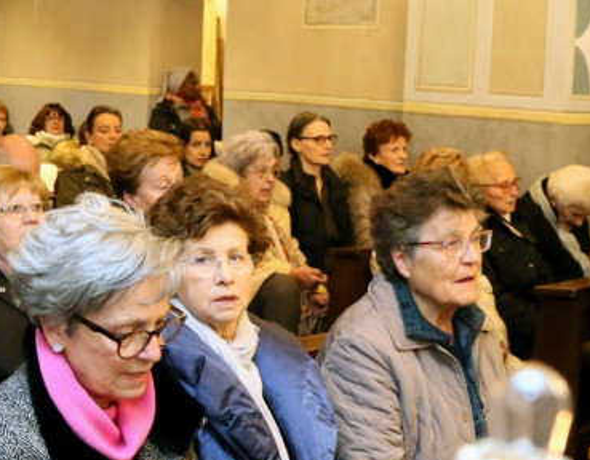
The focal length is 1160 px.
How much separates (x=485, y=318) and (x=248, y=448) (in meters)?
0.87

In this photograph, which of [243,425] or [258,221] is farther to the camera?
[258,221]

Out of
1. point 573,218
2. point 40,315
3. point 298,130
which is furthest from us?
point 298,130

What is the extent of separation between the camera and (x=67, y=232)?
1.80 meters

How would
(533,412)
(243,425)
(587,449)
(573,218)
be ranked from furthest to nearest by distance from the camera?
(573,218) > (587,449) > (243,425) > (533,412)

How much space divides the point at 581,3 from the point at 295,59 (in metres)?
2.32

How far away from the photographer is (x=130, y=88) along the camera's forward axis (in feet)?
32.4

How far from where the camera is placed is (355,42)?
310 inches

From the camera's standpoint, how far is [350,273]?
492 centimetres

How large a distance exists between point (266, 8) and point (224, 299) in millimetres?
6320

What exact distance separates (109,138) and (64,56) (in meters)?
4.23

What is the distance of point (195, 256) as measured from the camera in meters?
2.48

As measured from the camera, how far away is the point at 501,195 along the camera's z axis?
16.2 feet

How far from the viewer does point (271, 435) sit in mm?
2221

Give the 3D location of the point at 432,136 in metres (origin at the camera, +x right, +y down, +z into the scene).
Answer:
(0.86, -0.58, 7.27)

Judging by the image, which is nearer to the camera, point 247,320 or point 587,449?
point 247,320

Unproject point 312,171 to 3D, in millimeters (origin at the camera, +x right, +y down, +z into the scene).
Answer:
(92, -293, 5950)

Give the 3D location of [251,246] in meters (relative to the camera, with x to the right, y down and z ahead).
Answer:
(-0.09, 0.04, 2.59)

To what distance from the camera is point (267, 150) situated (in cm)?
477

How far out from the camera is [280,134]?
844 cm

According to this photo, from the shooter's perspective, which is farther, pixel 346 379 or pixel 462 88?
pixel 462 88

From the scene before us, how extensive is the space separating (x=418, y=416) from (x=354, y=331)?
0.24 m

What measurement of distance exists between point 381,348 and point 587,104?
4.60 metres
